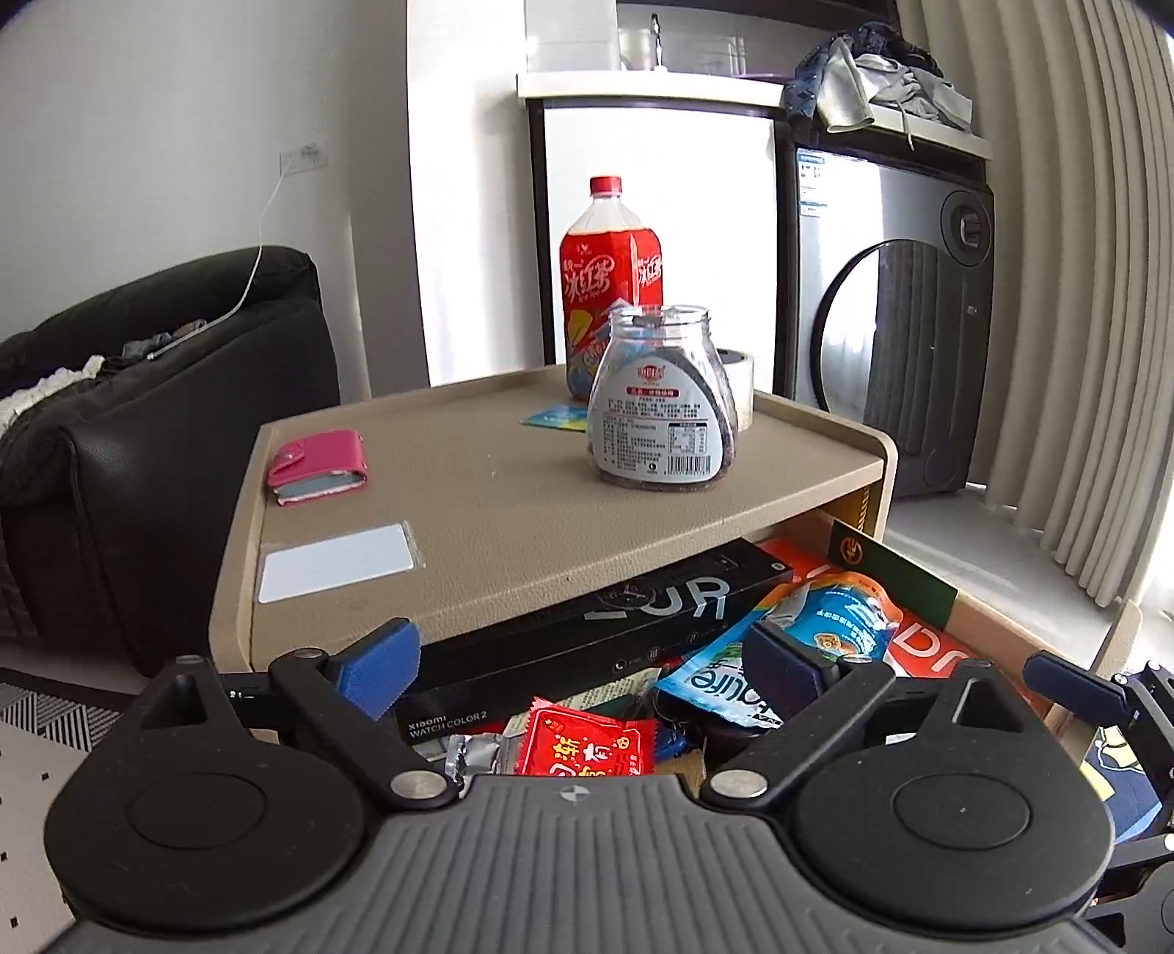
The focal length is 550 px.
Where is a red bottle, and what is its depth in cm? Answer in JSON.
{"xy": [613, 287], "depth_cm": 46.0}
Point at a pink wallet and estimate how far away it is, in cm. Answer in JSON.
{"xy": [318, 467], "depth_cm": 36.6}
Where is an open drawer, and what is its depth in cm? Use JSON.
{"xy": [1009, 629], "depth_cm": 26.5}
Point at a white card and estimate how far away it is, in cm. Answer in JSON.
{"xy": [334, 562], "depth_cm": 27.5}
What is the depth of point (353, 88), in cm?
124.0
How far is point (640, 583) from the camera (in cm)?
34.8
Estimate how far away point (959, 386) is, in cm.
110.9
